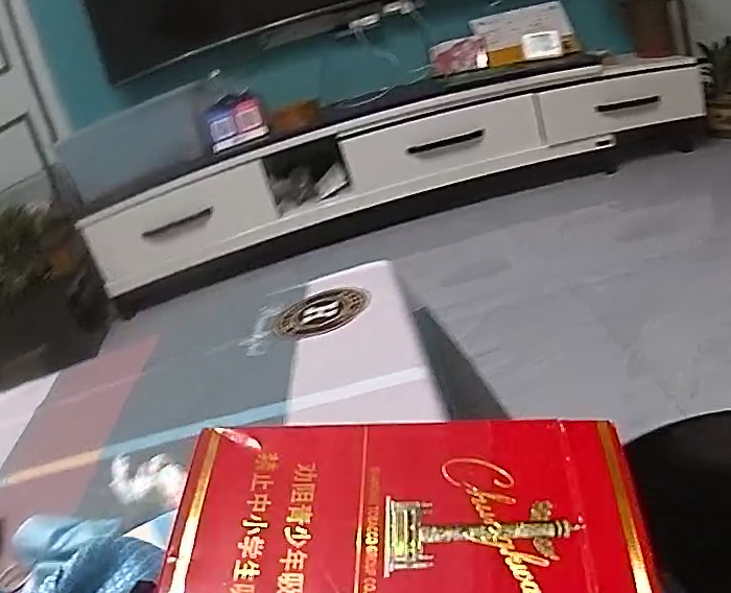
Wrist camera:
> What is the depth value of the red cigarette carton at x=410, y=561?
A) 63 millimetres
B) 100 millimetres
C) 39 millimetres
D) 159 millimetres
B
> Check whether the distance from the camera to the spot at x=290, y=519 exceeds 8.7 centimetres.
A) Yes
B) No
A
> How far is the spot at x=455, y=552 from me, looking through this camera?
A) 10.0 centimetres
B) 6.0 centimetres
A
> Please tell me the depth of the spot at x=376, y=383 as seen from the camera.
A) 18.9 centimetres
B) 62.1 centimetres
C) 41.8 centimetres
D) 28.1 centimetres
C
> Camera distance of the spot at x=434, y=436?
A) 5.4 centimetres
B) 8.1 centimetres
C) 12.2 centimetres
C
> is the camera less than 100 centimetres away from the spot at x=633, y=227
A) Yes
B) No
B
